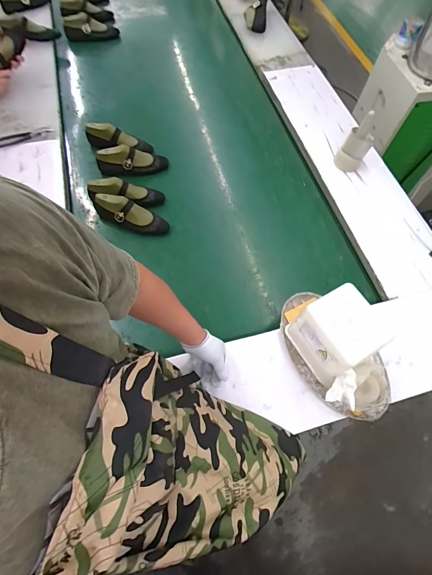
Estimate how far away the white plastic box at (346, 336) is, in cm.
69.9
